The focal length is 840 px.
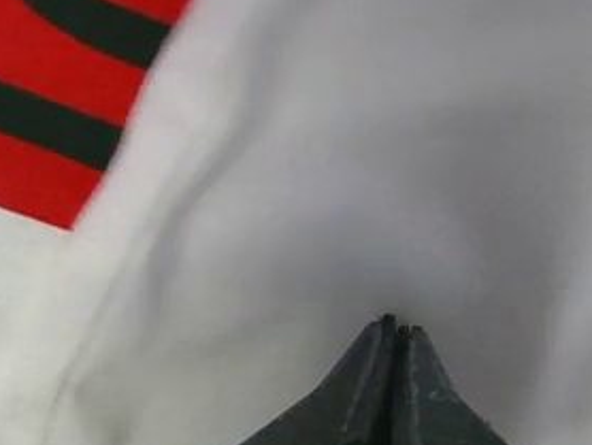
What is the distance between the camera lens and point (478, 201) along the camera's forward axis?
0.486 feet

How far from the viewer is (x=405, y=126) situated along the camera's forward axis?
142 mm

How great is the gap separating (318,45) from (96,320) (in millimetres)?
58

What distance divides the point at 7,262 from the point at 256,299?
1.57 inches

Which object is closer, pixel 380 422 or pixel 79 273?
pixel 380 422

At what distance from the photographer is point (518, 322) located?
0.155 meters

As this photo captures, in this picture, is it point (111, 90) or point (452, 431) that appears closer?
point (452, 431)

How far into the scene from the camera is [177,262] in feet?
0.471

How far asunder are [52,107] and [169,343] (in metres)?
0.043

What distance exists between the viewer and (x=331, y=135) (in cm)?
14.2

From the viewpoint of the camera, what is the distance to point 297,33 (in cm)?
13.5

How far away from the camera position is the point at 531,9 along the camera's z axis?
139 mm

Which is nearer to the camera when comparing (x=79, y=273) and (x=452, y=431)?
(x=452, y=431)

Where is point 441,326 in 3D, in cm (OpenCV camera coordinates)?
(2.7, 1.9, 15.3)

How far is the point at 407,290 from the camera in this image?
150mm

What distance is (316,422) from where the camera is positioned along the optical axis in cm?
9.7

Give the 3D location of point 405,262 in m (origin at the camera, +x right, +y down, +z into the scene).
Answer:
(0.020, 0.007, 0.149)

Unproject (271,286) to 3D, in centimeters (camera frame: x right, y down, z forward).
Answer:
(-0.4, 1.1, 14.8)

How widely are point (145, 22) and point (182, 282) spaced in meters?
0.043

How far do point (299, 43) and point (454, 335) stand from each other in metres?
0.060

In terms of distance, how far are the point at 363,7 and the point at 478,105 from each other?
1.03 inches
